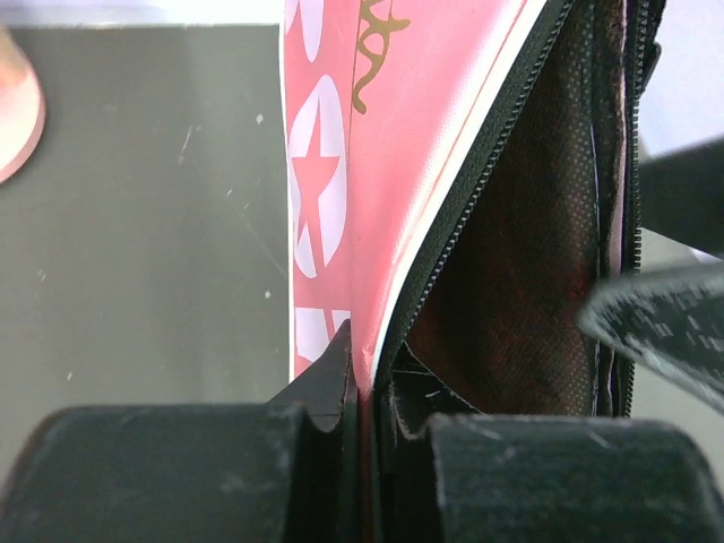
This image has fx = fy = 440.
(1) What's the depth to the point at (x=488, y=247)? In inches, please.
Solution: approximately 5.4 inches
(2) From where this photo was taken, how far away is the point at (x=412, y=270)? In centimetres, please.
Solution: approximately 8.9 centimetres
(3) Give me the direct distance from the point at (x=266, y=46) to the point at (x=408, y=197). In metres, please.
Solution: approximately 0.471 metres
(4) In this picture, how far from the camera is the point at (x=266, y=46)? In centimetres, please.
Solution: approximately 48.3 centimetres
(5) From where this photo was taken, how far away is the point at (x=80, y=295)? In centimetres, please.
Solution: approximately 36.3 centimetres
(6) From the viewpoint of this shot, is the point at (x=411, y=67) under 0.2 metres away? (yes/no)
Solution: yes
